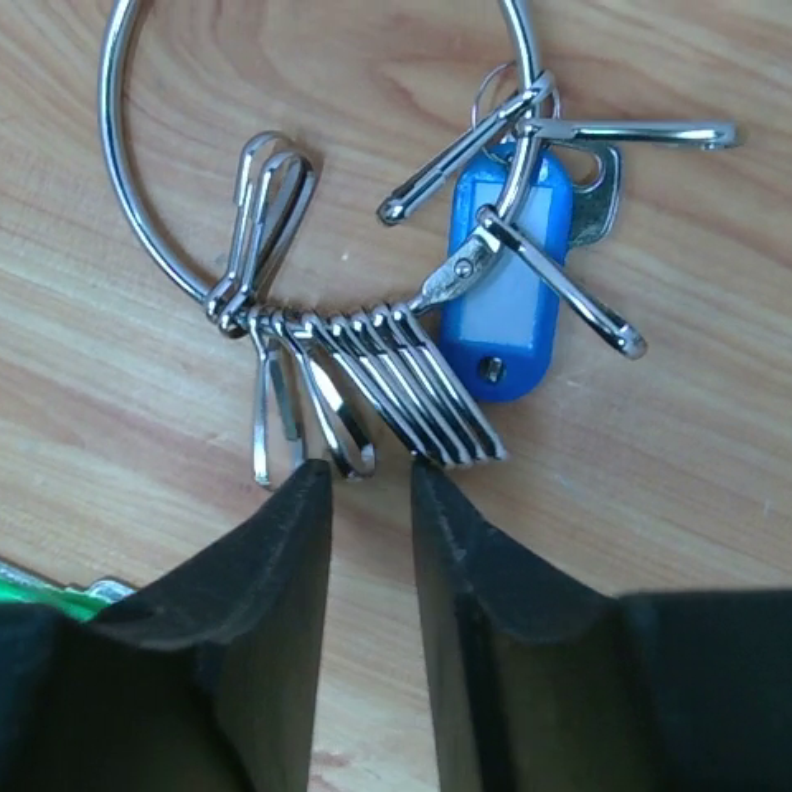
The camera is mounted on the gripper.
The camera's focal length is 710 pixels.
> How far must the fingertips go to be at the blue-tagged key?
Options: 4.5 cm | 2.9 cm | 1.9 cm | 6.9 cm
4.5 cm
